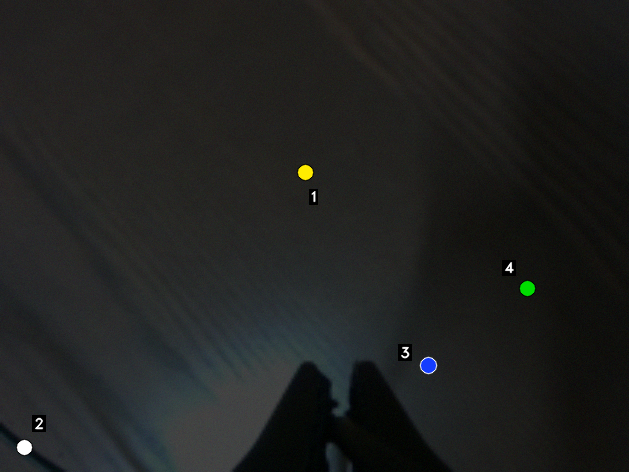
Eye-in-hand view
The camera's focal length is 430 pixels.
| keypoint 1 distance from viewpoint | 24.1 cm. |
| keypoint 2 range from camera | 24.7 cm. |
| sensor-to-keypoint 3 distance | 21.7 cm. |
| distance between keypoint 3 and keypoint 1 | 12.4 cm. |
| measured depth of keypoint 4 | 21.4 cm. |
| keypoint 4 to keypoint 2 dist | 29.2 cm. |
